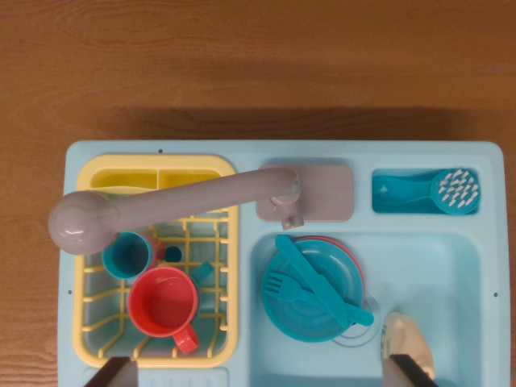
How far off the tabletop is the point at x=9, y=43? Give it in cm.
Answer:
Roughly 0.0 centimeters
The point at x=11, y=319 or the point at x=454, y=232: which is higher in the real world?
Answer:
The point at x=454, y=232
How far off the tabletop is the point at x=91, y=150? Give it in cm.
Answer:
Roughly 9.2 centimeters
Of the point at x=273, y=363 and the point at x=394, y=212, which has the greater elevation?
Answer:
The point at x=394, y=212
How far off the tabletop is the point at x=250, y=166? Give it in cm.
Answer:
Roughly 10.3 centimeters
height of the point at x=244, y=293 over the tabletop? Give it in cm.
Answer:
Roughly 10.0 centimeters
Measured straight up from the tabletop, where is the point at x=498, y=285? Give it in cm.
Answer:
Roughly 9.6 centimeters
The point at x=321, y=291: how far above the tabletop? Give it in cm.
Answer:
Roughly 5.5 centimeters
